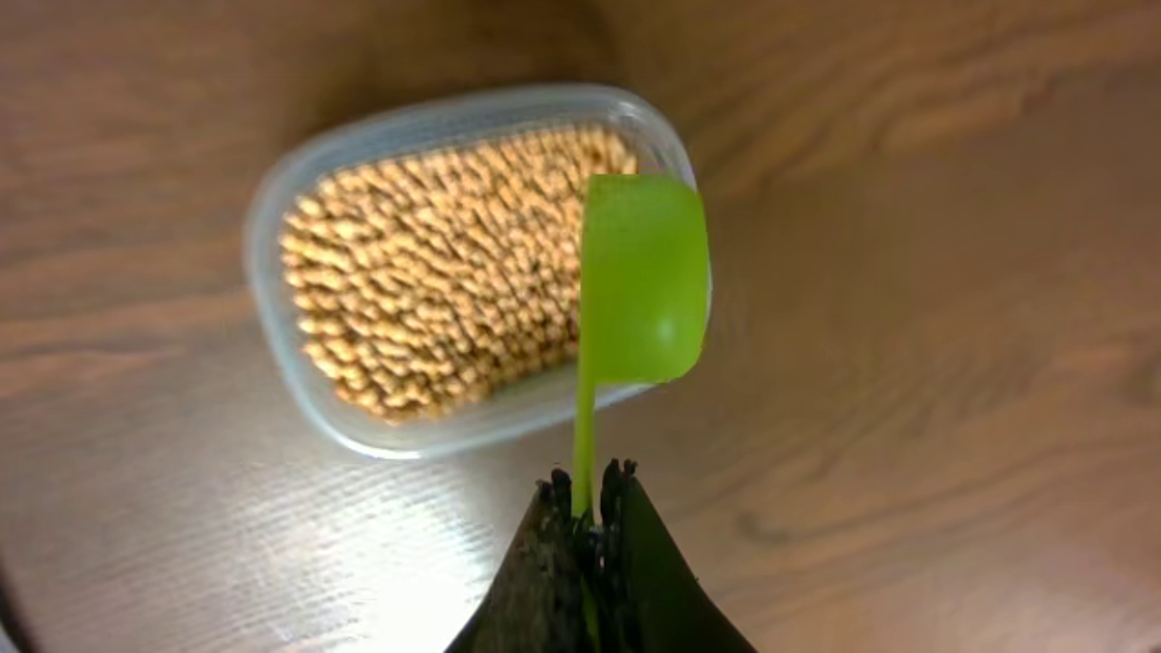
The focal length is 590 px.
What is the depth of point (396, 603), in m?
0.296
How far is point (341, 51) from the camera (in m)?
0.250
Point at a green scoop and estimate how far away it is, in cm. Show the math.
Position in the image: (639, 272)
Edges: (579, 344), (700, 349)
Apparent size = √((700 − 579)² + (349 − 344)²) = 121 px
Real size ≈ 2.3 cm
Distance from the camera = focal length × real size / apparent size = 590 × 2.3 / 121 = 11.2 cm
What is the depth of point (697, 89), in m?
0.293
